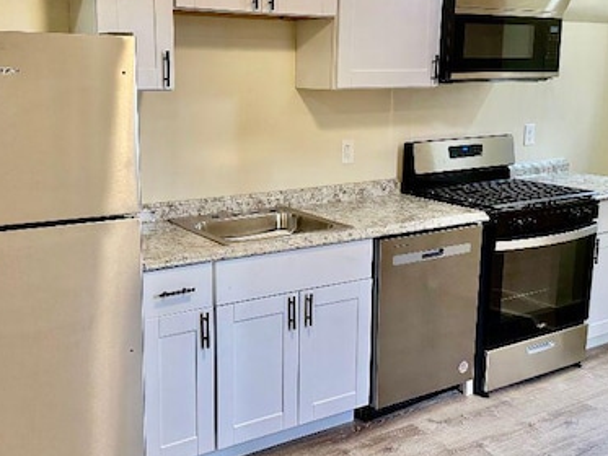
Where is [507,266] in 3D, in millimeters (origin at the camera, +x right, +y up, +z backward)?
(976, -182, -3440)

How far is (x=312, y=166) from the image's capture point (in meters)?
3.47

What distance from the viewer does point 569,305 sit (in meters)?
3.78

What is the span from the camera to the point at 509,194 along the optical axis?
3.66 meters

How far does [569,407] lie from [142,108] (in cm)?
243

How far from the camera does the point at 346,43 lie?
309cm

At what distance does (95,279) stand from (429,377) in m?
1.77

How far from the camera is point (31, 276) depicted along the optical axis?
2.05m

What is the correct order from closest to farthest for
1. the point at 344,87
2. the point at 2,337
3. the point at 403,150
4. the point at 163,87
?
the point at 2,337 < the point at 163,87 < the point at 344,87 < the point at 403,150

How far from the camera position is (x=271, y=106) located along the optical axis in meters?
3.27

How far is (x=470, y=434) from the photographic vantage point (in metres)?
3.17

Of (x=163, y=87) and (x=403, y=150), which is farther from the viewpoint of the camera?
(x=403, y=150)

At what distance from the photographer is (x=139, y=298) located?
225cm

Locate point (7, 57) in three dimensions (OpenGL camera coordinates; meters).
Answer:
(-0.83, 0.48, -1.90)

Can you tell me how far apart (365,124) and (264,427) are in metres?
1.60

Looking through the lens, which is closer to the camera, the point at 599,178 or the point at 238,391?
the point at 238,391

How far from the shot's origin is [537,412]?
11.1 ft

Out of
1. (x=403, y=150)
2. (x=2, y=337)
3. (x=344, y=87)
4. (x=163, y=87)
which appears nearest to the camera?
(x=2, y=337)

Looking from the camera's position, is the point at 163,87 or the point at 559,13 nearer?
the point at 163,87

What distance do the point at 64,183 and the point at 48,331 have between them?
0.46 metres

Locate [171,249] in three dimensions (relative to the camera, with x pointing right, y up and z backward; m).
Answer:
(-0.49, -0.08, -2.59)

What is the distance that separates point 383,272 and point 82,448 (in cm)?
141

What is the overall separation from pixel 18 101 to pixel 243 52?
4.53 ft
